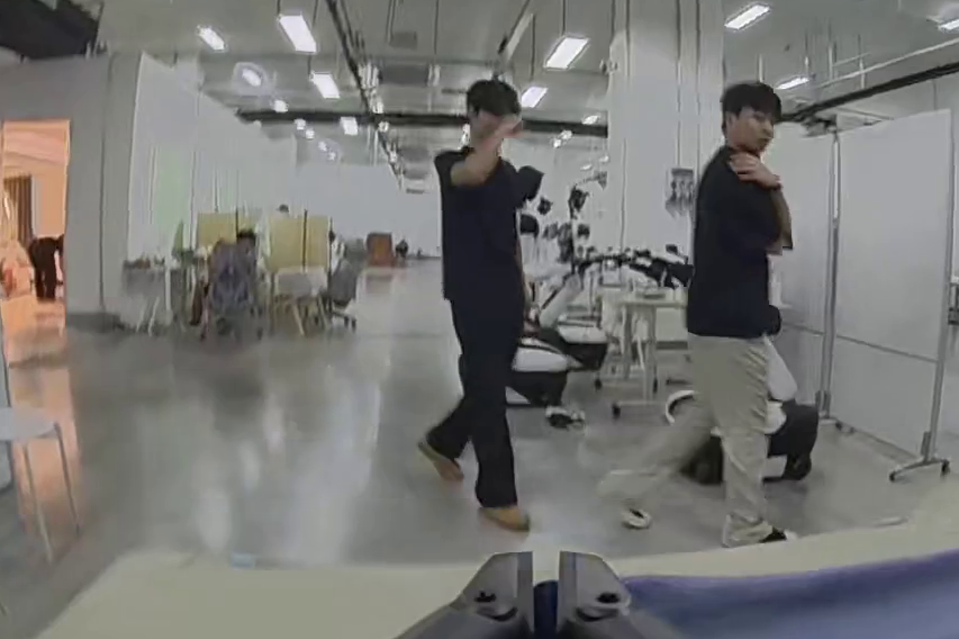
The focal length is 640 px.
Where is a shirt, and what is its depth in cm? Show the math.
Position in the image: (740, 225)
Edge pixels: (731, 337), (744, 180)
Apparent span = √((744 - 731)² + (337 - 180)²) = 158 px
True span ≈ 55.2 cm
Depth = focal length × true span / apparent span = 640 × 55.2 / 158 = 223.6 cm
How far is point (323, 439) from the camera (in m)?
3.37
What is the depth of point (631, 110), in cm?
655.9
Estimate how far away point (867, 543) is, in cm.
120.4
